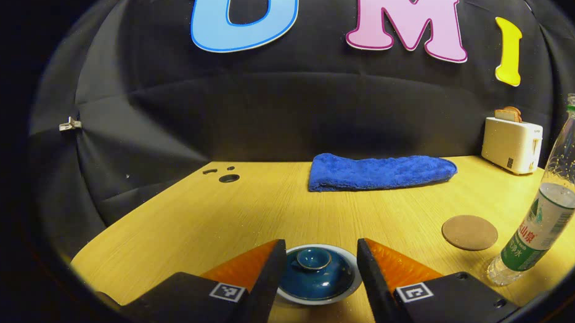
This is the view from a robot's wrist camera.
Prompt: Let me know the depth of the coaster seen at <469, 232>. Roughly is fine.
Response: About 0.17 metres

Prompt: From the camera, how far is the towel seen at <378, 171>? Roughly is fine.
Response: About 0.44 metres

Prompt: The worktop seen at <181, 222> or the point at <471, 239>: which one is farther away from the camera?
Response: The worktop seen at <181, 222>

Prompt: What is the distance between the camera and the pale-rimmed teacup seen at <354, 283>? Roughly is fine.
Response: About 0.12 metres

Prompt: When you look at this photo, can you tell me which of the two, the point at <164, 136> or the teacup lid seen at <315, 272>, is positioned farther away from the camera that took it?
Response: The point at <164, 136>

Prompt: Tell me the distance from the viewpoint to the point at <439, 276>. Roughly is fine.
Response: About 0.06 metres

